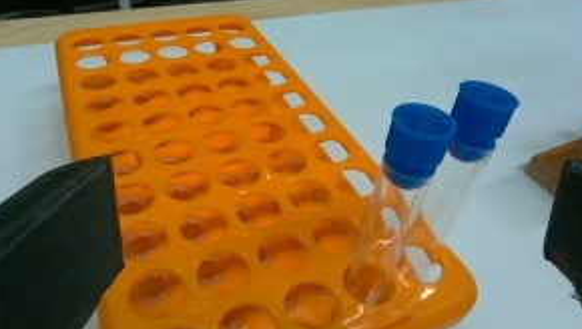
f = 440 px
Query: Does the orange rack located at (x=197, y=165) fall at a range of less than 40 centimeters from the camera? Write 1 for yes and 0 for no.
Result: 1
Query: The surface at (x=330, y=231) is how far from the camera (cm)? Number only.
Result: 17.2
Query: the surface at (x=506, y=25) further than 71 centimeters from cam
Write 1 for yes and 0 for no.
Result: 0
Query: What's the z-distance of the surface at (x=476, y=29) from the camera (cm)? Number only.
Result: 45.7
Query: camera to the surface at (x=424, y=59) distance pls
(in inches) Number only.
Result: 15.4
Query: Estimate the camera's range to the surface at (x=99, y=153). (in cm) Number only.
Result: 18.8
